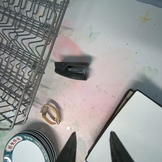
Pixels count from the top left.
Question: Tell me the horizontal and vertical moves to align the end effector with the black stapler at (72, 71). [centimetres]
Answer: Left by 5.6 centimeters; up by 0.0 centimeters.

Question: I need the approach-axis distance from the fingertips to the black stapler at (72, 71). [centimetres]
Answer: 19.0 centimeters.

